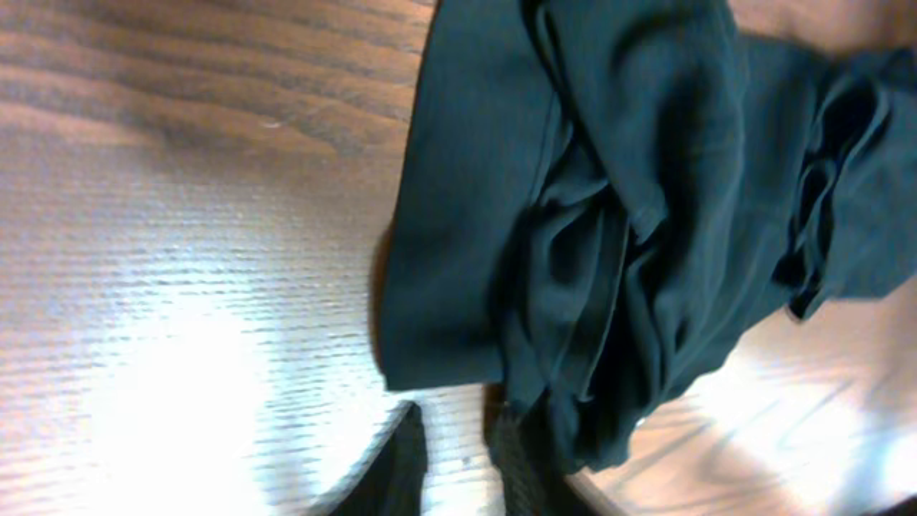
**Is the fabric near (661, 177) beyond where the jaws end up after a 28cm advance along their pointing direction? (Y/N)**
N.

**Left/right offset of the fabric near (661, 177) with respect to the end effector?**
Right: 4.0in.

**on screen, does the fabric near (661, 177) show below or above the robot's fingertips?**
Above.

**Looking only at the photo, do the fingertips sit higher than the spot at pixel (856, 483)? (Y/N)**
Y.

